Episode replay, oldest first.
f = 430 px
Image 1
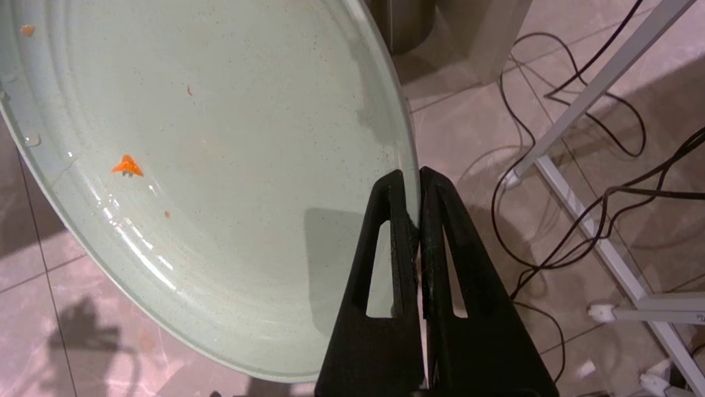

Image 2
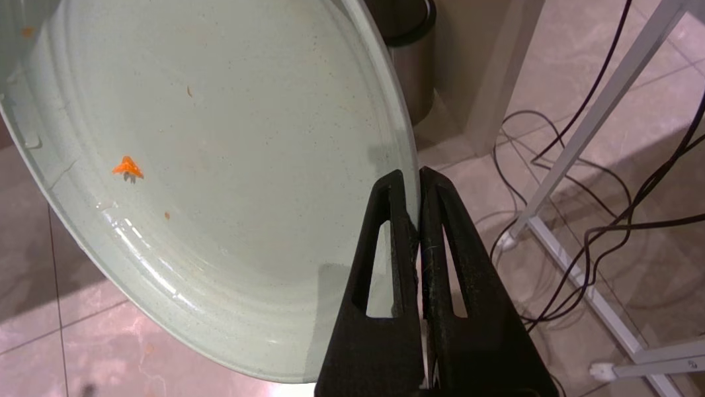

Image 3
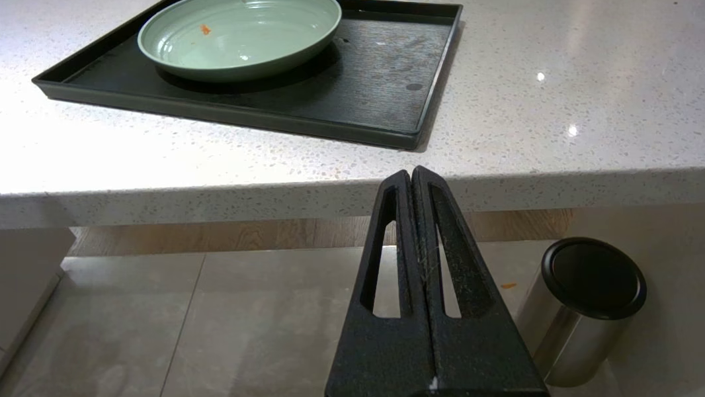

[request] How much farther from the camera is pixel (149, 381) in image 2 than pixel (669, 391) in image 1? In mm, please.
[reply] 190 mm.
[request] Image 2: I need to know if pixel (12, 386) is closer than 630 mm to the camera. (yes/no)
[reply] No.
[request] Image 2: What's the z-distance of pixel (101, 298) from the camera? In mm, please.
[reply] 1050 mm.
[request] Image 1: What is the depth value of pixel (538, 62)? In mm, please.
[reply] 1005 mm.
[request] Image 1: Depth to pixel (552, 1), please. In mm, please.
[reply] 1042 mm.
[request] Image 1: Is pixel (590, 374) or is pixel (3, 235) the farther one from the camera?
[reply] Pixel (3, 235).
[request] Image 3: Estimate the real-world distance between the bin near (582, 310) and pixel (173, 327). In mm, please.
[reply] 1006 mm.
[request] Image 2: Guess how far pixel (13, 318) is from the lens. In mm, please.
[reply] 1052 mm.
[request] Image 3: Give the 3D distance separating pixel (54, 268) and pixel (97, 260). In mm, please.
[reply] 158 mm.
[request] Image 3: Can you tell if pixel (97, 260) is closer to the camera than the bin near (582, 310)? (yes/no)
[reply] No.
